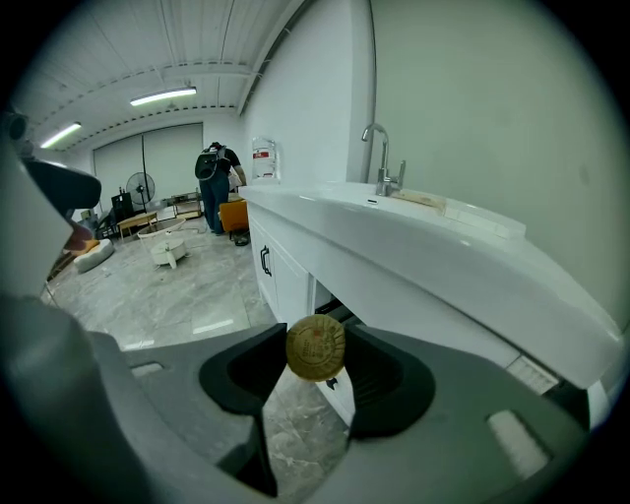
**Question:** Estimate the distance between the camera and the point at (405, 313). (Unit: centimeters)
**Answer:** 12.4

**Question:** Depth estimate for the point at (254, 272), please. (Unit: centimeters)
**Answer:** 133.1

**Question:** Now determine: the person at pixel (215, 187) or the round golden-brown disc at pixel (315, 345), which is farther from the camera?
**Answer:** person

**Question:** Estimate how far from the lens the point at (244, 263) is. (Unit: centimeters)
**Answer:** 145.2

